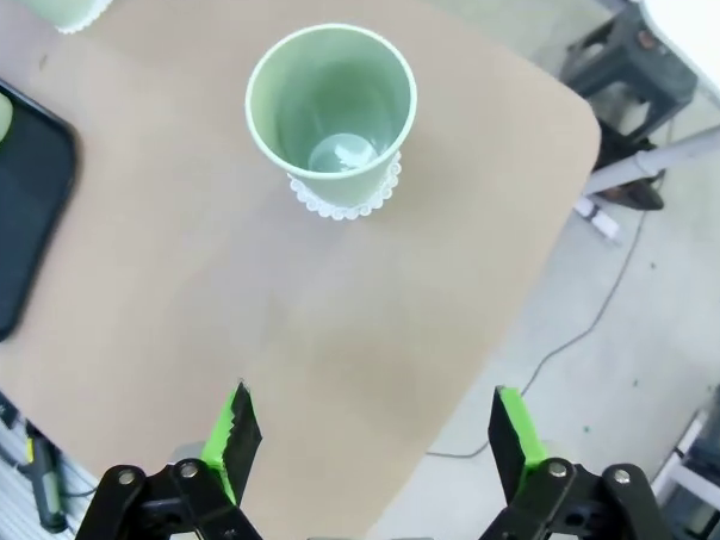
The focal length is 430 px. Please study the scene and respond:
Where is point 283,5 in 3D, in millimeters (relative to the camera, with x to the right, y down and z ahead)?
(-77, -263, 370)

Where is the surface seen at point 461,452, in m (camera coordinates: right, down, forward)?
(0.334, 0.597, 1.307)

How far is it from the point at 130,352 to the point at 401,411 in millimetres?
261

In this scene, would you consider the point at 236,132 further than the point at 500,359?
No

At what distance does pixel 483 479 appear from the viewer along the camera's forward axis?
1.302 meters

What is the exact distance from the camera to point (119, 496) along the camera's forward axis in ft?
0.266

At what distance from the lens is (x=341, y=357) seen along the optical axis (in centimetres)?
36.9

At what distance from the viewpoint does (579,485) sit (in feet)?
0.291

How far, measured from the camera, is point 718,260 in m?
1.315

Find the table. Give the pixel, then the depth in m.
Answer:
(340,340), 0.368 m

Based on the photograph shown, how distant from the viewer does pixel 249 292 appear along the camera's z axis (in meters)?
0.369

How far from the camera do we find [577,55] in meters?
1.205

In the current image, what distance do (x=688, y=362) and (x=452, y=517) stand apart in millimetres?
1087

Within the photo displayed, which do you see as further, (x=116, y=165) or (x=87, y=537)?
(x=116, y=165)

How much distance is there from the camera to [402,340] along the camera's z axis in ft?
1.208

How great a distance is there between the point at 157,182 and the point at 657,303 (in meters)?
1.601

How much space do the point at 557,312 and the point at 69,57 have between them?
4.651 feet

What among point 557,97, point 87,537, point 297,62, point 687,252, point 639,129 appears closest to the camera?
point 87,537
